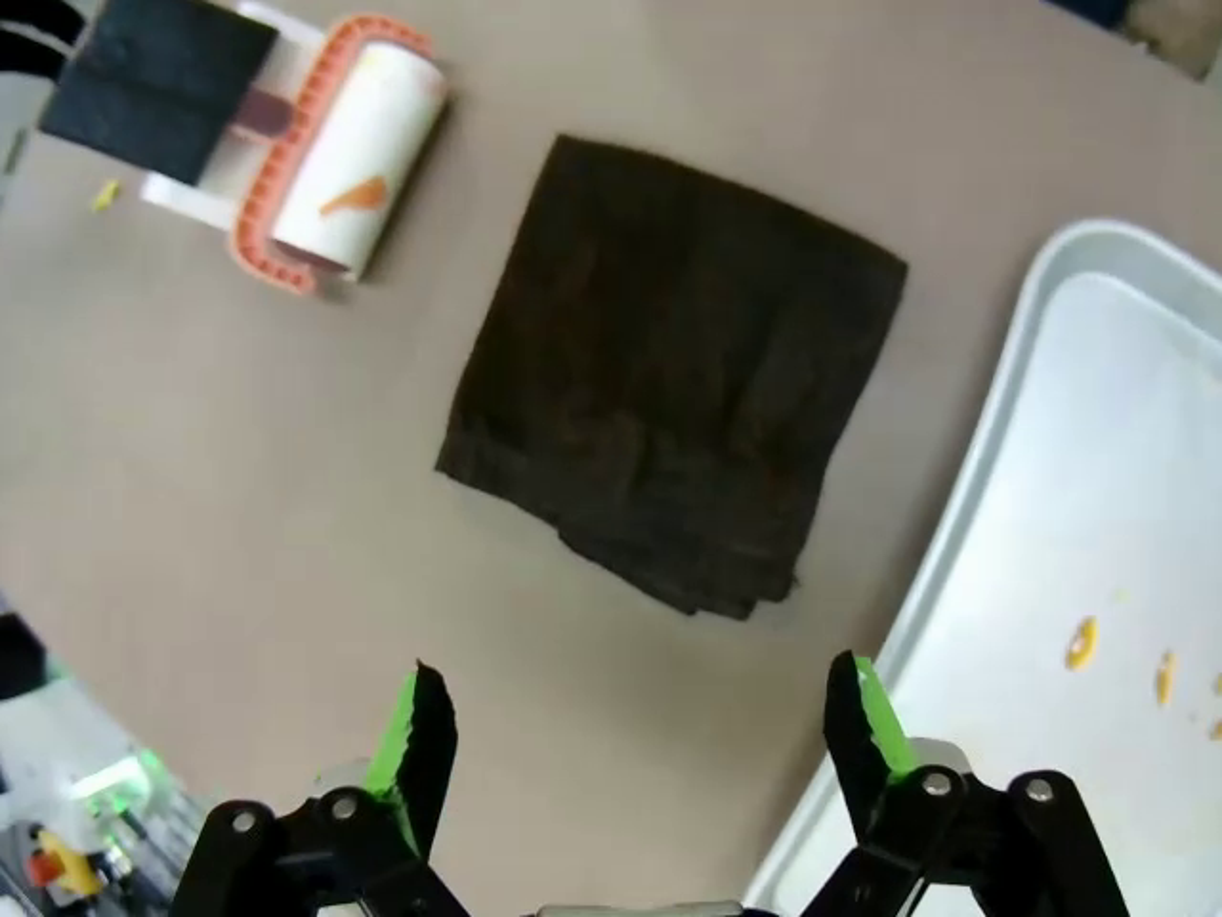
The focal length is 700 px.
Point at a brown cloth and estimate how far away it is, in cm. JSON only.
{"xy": [680, 342], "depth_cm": 27.1}
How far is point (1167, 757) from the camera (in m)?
0.22
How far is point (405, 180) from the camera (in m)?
0.32
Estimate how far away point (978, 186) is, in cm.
25.4
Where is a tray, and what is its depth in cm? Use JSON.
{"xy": [1083, 511], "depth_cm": 23.9}
